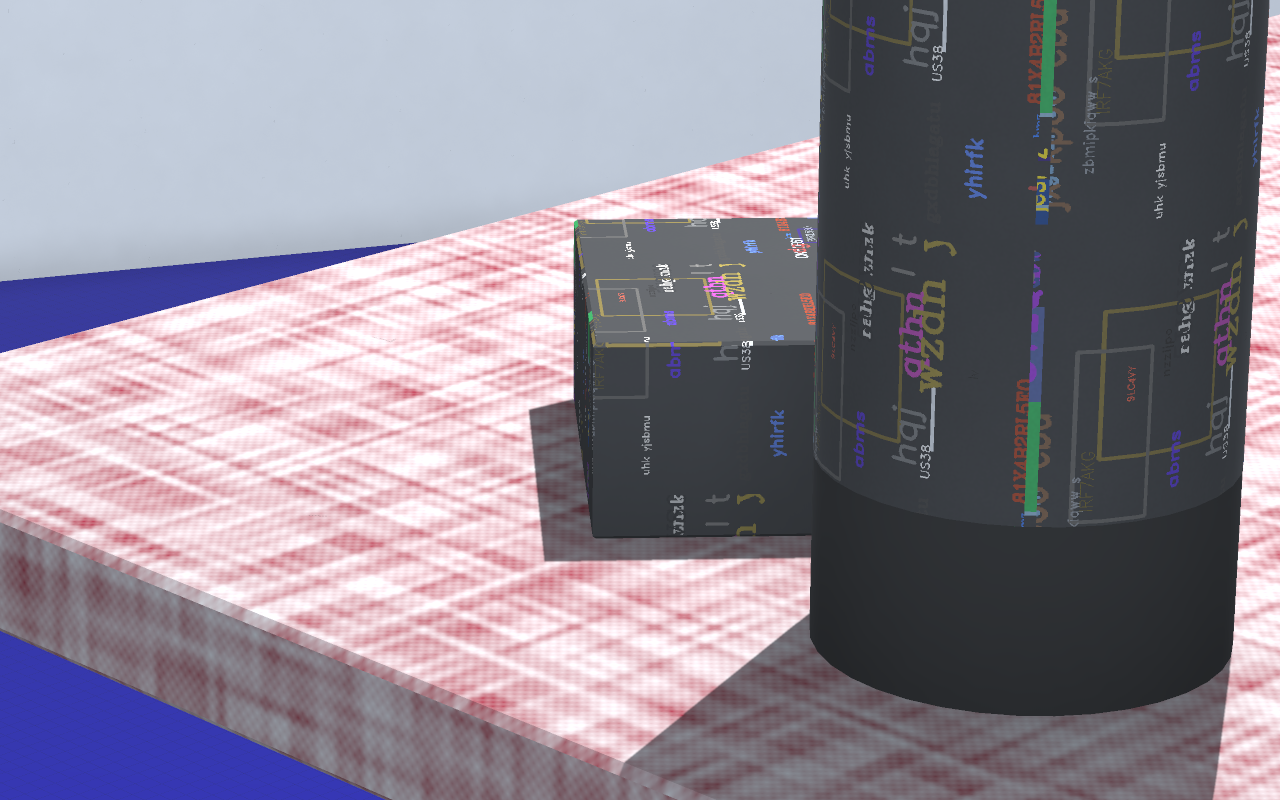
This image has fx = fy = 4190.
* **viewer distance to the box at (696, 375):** 91.4 cm
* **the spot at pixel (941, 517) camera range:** 82.4 cm
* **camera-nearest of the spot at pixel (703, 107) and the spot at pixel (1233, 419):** The spot at pixel (1233, 419)
